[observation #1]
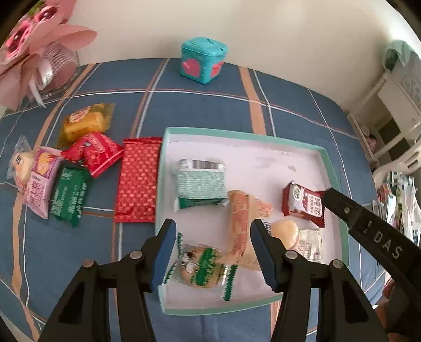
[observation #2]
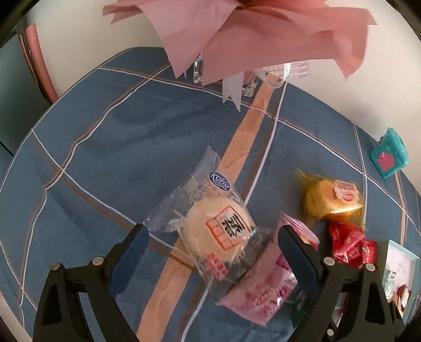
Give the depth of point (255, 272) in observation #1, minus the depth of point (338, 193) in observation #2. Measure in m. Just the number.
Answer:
0.043
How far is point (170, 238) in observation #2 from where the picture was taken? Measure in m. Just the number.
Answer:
0.146
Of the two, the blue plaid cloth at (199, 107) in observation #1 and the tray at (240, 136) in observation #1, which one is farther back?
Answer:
blue plaid cloth
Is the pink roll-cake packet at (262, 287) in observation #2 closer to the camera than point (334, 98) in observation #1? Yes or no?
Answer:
Yes
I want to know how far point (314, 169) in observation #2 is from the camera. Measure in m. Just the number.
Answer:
0.201
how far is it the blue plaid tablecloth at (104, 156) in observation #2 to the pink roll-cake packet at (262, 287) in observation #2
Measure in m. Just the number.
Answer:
0.221
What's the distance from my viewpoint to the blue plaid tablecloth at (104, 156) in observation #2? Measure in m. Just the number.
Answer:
0.181
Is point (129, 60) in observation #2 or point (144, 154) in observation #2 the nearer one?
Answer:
point (144, 154) in observation #2
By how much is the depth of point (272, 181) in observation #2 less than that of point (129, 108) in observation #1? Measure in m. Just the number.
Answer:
0.075
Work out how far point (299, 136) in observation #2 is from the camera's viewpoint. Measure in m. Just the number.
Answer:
0.226
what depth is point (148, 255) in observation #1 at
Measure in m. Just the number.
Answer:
0.072
